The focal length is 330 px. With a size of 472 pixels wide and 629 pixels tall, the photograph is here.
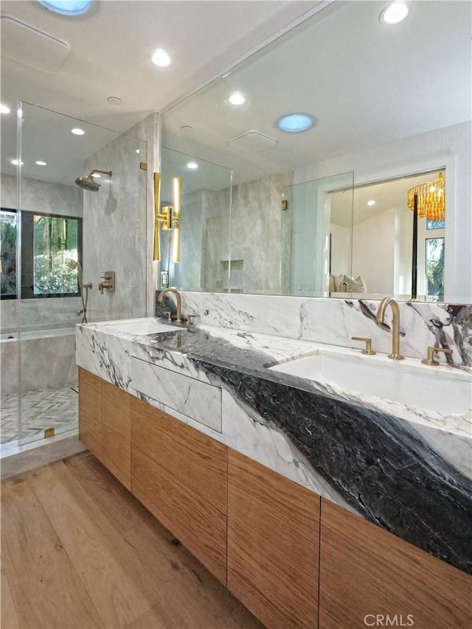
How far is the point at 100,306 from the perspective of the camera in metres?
2.74

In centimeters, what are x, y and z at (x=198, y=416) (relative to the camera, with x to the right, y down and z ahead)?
(-12, 33, 107)

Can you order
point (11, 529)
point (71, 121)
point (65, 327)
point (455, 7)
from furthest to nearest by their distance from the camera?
point (65, 327) → point (71, 121) → point (11, 529) → point (455, 7)

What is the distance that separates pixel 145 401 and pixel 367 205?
3.91ft

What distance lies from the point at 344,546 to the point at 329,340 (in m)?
0.74

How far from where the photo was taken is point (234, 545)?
0.98m

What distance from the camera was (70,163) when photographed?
115 inches

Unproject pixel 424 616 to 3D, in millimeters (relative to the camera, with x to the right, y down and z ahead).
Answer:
(350, 562, 607)

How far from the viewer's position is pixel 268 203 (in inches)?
66.1

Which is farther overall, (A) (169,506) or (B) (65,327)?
(B) (65,327)

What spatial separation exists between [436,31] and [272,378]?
4.27 feet

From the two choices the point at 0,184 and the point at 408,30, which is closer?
the point at 408,30

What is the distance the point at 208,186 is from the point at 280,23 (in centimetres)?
85

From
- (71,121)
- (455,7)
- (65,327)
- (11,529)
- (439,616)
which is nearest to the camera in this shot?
(439,616)

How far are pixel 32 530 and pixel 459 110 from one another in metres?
2.32

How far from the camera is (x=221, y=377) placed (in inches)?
37.9

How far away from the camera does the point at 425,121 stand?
3.71 ft

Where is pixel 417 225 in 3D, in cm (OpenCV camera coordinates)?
(64, -31, 115)

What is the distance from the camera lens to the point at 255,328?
164 cm

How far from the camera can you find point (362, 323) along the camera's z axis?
48.3 inches

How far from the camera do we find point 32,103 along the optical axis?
2.22 meters

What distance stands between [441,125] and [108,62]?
5.58 ft

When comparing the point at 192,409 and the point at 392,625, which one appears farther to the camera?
the point at 192,409
